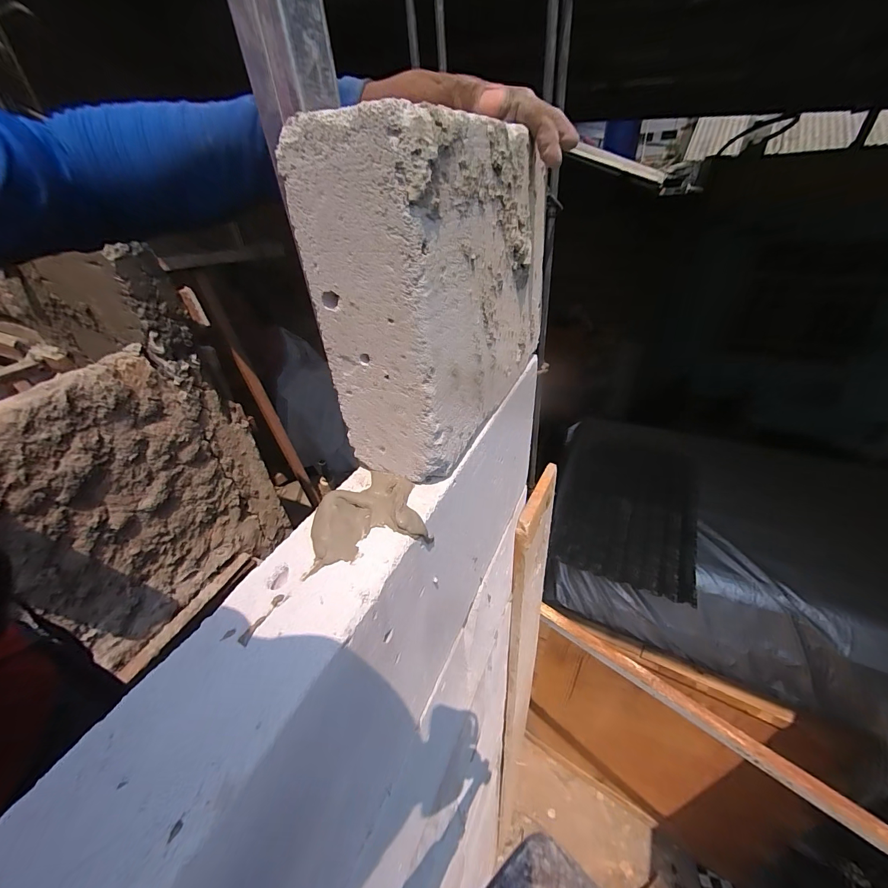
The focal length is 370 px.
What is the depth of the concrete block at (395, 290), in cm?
28.1
